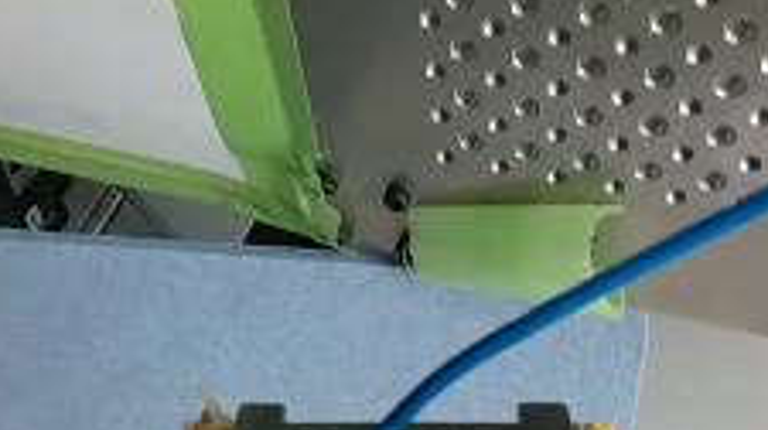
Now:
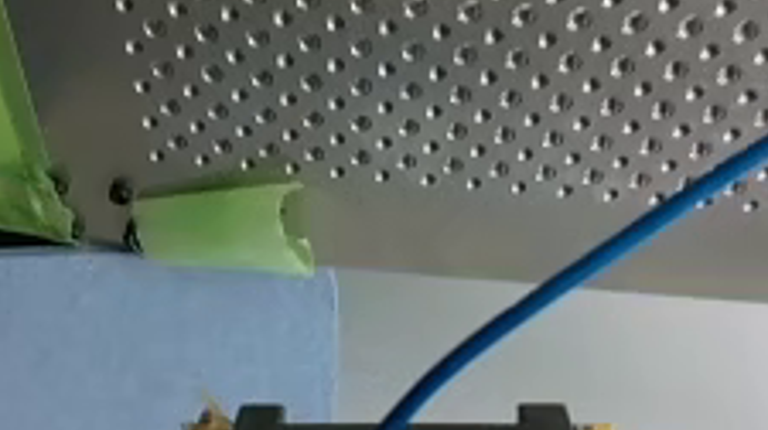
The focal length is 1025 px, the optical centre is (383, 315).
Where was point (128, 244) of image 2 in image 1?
[399, 256]
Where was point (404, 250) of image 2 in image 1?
[751, 305]
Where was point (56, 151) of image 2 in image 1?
[328, 143]
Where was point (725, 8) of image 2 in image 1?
out of view
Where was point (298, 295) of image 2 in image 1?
[598, 337]
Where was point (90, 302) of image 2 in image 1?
[351, 316]
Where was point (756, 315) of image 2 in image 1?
out of view
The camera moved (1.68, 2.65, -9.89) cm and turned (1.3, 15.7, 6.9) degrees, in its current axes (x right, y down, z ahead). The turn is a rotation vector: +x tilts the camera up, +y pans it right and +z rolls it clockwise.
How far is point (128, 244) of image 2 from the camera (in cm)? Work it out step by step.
Same point in image 1: (399, 256)
Lens distortion: small
Corrected for the turn = (399, 256) rotated by (-1.3, -15.7, -6.9) degrees = (107, 294)
Parallax in y = 294 − 244 = 50 px
Pixels from centre = 294 − 315 = -21 px
Depth = (focal length × move down − pixels from centre × move ahead) / parallax = (1025 × 2.65 − (-21) × (-9.89)) / 50 = (2716.25 − 207.69) / 50 = 2508.56 / 50 = 50.2 cm
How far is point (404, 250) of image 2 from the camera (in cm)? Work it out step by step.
Same point in image 1: (751, 305)
Lens distortion: small
Corrected for the turn = (751, 305) rotated by (-1.3, -15.7, -6.9) degrees = (454, 303)
Parallax in y = 303 − 250 = 53 px
Pixels from centre = 303 − 315 = -12 px
Depth = (focal length × move down − pixels from centre × move ahead) / parallax = (1025 × 2.65 − (-12) × (-9.89)) / 53 = (2716.25 − 118.68) / 53 = 2597.57 / 53 = 49.0 cm
